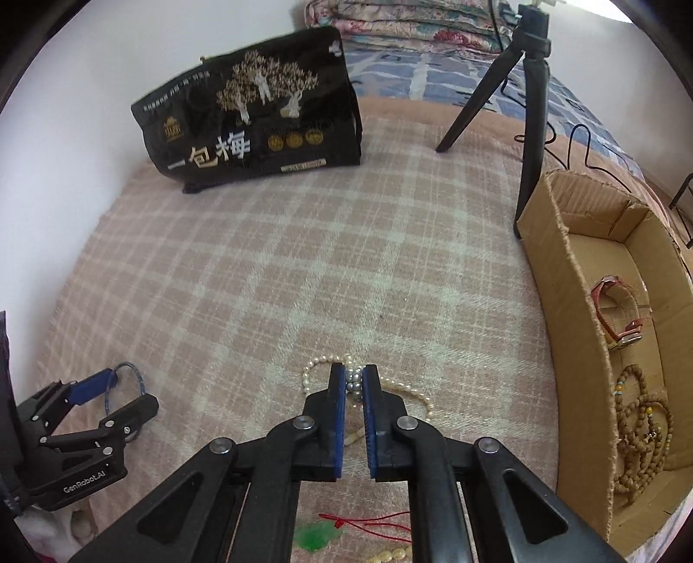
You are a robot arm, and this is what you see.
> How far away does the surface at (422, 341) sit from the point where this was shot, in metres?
approx. 0.158 m
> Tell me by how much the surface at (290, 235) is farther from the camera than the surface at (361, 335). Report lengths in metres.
approx. 0.044 m
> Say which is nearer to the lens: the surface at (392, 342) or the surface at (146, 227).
the surface at (392, 342)
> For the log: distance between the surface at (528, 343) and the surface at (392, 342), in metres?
approx. 0.093 m
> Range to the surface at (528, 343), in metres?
approx. 0.146 m
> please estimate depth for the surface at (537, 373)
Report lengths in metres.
approx. 0.136 m
